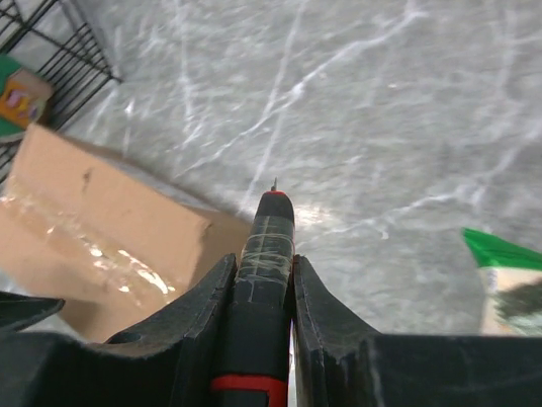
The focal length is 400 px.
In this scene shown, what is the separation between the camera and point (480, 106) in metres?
0.374

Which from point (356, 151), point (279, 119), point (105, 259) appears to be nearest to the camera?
point (105, 259)

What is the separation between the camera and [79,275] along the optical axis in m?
0.395

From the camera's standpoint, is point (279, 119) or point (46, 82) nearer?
point (279, 119)

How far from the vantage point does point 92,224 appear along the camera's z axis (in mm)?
397

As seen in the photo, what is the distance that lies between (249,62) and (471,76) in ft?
0.794

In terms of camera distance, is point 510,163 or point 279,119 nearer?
point 510,163

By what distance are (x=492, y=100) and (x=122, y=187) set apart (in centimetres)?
36.1

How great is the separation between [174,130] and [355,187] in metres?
0.239

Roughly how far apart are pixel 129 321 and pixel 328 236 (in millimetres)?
208

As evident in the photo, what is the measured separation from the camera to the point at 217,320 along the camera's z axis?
100 mm

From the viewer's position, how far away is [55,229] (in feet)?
1.364

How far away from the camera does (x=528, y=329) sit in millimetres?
262

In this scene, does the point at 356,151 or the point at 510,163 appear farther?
the point at 356,151

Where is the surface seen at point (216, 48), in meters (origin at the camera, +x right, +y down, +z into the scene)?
(-0.066, -0.190, 0.493)

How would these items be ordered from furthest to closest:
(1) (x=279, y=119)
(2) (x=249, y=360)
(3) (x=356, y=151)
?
1. (1) (x=279, y=119)
2. (3) (x=356, y=151)
3. (2) (x=249, y=360)

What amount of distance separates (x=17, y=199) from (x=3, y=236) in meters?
0.044

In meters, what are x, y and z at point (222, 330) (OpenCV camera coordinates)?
(-0.012, 0.033, 0.101)

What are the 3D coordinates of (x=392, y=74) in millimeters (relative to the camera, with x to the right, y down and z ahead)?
(125, -132, 409)

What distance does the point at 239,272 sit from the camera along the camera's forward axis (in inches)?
5.00

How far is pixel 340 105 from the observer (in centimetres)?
42.5

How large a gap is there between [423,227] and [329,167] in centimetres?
11.3

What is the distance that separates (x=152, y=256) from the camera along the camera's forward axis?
1.190 feet
